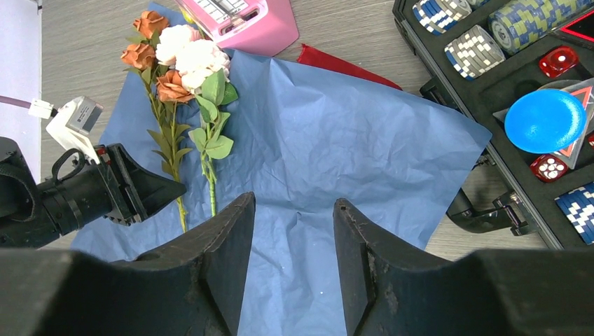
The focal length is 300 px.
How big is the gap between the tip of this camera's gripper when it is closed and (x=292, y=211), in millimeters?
231

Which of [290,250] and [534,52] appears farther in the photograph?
[290,250]

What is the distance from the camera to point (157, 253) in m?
0.078

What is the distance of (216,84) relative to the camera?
0.384 meters

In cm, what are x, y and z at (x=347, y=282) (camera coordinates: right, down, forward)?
(1.7, 3.8, 10.2)

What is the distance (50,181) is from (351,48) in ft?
1.196

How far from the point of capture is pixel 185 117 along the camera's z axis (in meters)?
0.458

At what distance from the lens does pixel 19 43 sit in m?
0.650

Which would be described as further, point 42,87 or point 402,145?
point 42,87

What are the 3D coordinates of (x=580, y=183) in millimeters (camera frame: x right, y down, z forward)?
(216, 11, 230)

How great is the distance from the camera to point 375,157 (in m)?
0.302

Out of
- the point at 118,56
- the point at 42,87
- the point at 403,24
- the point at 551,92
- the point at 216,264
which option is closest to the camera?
the point at 216,264

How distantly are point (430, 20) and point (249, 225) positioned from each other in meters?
0.250

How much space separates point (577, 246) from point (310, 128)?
24.5 cm

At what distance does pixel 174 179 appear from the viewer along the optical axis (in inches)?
17.50

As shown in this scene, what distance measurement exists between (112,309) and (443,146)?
0.901 ft

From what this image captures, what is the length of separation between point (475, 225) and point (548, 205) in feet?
0.202

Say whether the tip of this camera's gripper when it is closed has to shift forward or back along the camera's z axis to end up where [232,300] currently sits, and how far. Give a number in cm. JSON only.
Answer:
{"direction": "back", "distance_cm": 5.1}

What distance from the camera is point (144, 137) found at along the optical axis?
0.499m

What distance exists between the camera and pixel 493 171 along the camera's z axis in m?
0.296

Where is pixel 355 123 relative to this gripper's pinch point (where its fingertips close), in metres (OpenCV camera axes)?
(0.059, -0.062, 0.151)

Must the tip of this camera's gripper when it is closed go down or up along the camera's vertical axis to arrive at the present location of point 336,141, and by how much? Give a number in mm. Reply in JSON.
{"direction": "up", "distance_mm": 46}

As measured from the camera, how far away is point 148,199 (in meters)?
0.386

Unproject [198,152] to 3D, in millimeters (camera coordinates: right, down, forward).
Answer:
(-148, -24, 448)

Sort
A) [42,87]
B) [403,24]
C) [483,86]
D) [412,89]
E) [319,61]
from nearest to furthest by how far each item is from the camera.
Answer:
[483,86], [403,24], [412,89], [319,61], [42,87]

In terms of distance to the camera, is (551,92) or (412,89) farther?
(412,89)
